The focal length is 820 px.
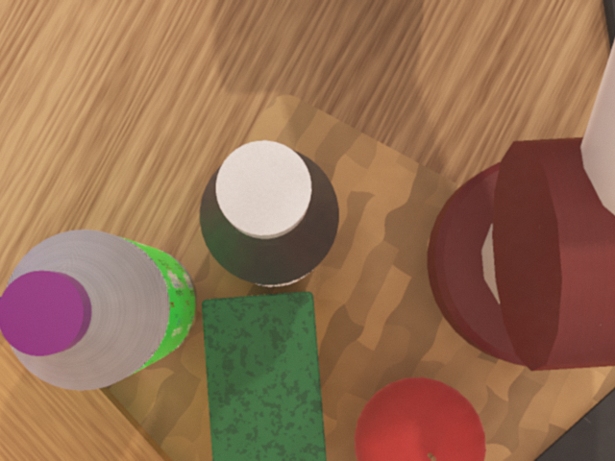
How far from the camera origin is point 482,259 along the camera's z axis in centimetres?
45.5

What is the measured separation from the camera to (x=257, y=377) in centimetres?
44.4

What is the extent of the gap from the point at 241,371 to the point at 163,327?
0.098m

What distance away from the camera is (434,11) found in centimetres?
50.2

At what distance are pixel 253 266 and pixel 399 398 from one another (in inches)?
5.66

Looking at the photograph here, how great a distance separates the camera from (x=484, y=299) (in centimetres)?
45.4

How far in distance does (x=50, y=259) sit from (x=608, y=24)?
0.360m

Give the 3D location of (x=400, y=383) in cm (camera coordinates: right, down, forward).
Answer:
(5.0, 8.3, 44.6)

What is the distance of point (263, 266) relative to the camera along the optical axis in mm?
329

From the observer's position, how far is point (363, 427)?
0.437 m

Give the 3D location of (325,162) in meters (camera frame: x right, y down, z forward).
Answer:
(0.011, -0.041, 0.493)

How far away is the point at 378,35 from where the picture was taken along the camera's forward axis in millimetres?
500

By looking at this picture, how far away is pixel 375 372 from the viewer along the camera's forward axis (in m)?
0.484

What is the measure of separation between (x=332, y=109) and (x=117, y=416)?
0.219m

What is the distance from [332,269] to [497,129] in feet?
0.429

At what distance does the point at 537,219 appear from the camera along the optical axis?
306mm

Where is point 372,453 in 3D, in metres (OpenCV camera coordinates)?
(0.034, 0.116, 0.428)

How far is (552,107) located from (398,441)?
0.223 meters
